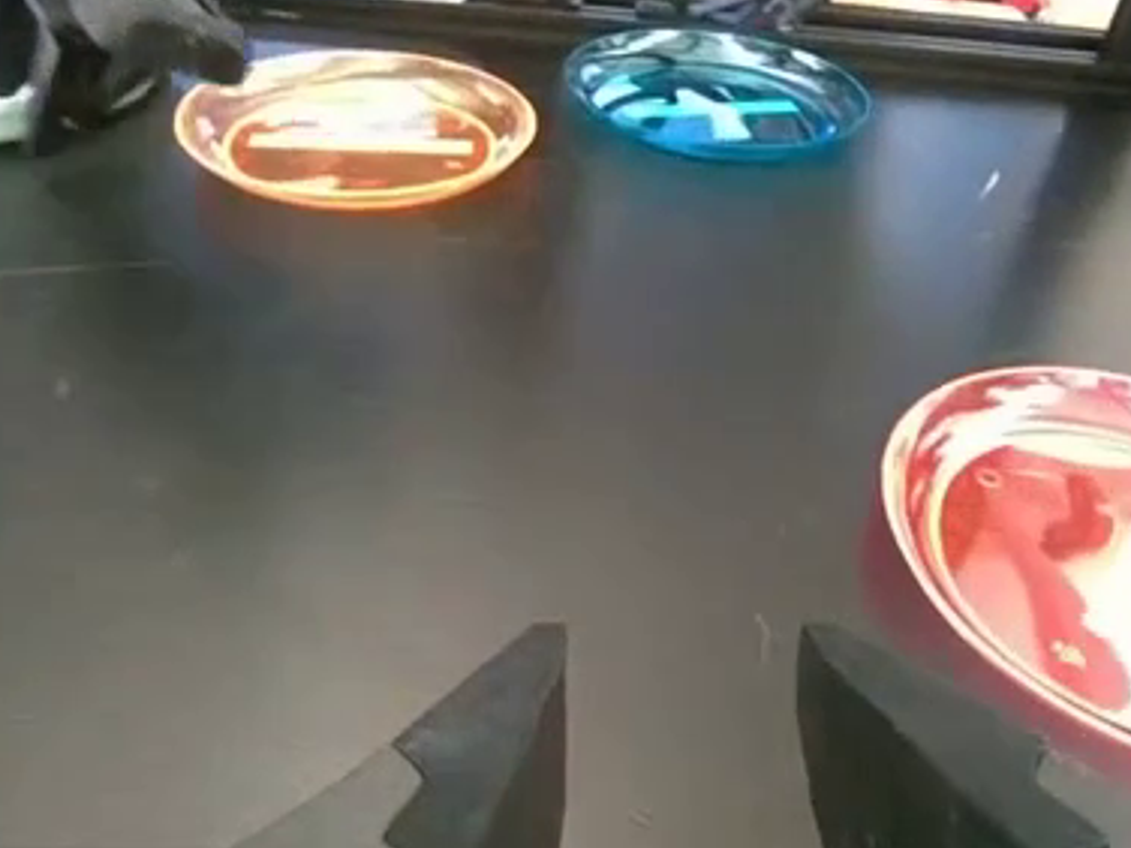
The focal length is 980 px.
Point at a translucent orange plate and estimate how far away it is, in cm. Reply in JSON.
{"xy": [356, 130], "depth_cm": 44.4}
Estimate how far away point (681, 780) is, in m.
0.22
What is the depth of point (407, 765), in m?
0.07
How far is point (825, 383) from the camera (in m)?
0.33
